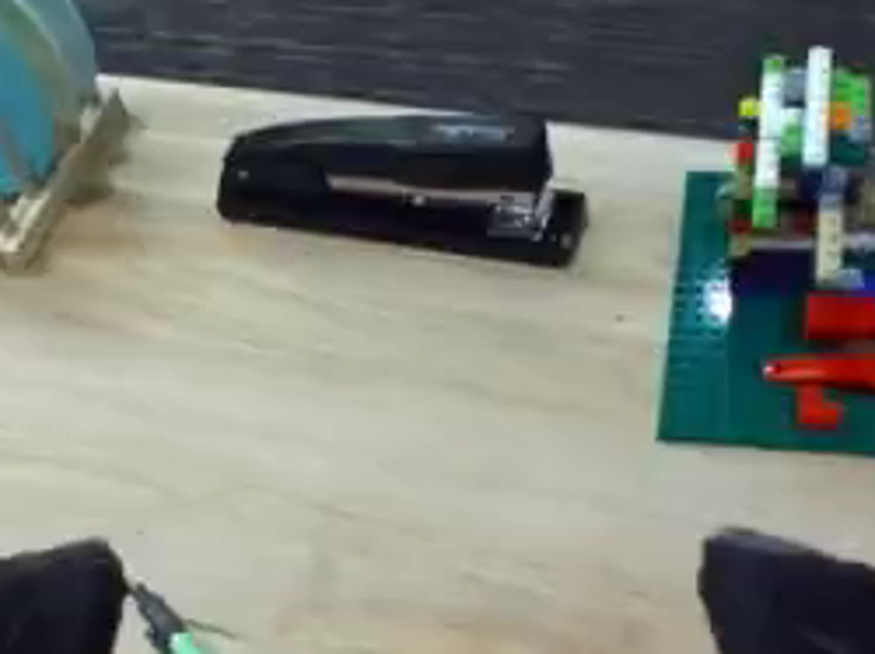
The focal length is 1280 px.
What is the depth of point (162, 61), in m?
2.57
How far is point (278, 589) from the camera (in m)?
0.52
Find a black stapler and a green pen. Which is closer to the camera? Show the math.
Black stapler: at (425, 180), depth: about 59.0 cm
Green pen: at (183, 652), depth: about 49.9 cm
Depths: 49.9 < 59.0
Answer: green pen
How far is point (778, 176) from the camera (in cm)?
48.7
